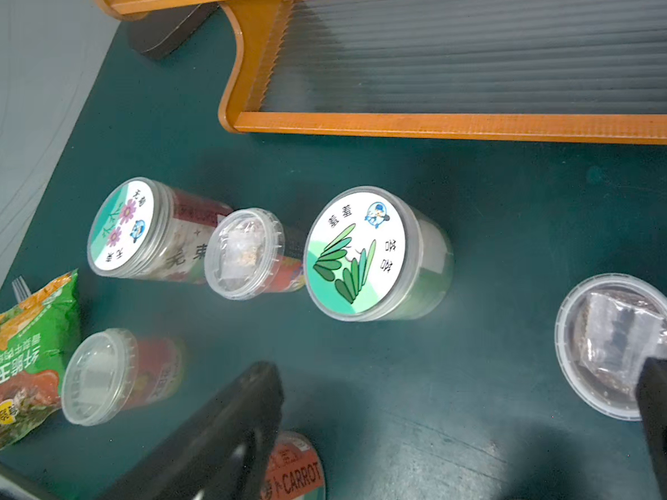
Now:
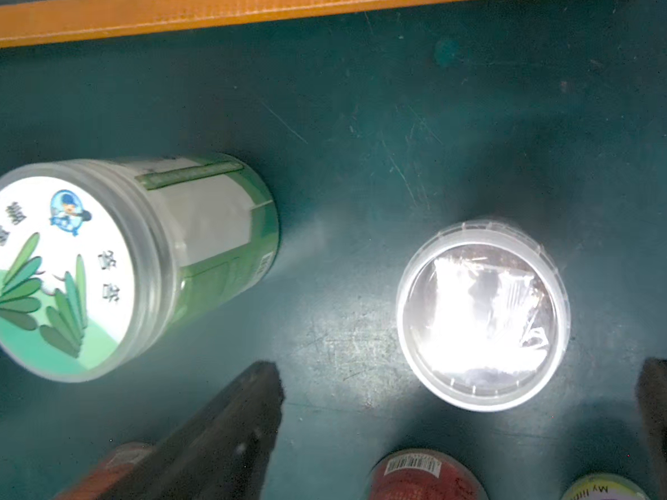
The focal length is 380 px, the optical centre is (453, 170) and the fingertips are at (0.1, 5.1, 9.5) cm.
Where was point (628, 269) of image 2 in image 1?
out of view
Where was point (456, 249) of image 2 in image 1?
[605, 287]
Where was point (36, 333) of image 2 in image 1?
[332, 283]
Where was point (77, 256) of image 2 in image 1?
[373, 240]
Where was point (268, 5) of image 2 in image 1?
[488, 130]
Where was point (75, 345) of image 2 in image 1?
[353, 295]
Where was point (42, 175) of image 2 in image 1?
[369, 192]
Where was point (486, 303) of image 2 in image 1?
[624, 333]
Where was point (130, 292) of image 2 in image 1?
[398, 267]
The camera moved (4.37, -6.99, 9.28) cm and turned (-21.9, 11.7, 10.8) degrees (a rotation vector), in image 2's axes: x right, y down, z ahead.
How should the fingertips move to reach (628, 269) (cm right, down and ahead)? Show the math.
Same point in image 1: out of view, so can't triangulate
Depth ≈ 20.5 cm
Right of the camera ≈ 9.4 cm
Down from the camera ≈ 5.0 cm
Offset = (right, down, depth) − fingertips = (9.4, 5.0, 20.5) − (0.1, 5.1, 9.5) = (9.3, -0.1, 11.0) cm
Is that point where the fingertips would close? no
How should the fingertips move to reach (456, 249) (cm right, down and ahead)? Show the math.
Same point in image 1: (605, 287)
Lens distortion: small
With the camera's turn undone = (605, 287) rotated by (21.9, -11.7, -10.8) degrees = (522, 115)
Shift in y = 115 − 249 = -134 px
Pixels from centre = 115 − 170 = -55 px
Depth = (focal length × move down − pixels from centre × move ahead) / shift = (380 × (-6.99) − (-55) × 9.28) / (-134) = (-2656.2 − (-510.4)) / (-134) = -2145.8 / (-134) = 16.0 cm
Right of the camera ≈ 0.1 cm
Down from the camera ≈ 3.1 cm
Offset = (right, down, depth) − fingertips = (0.1, 3.1, 16.0) − (0.1, 5.1, 9.5) = (0.0, -2.0, 6.5) cm
Is that point where the fingertips would close? no
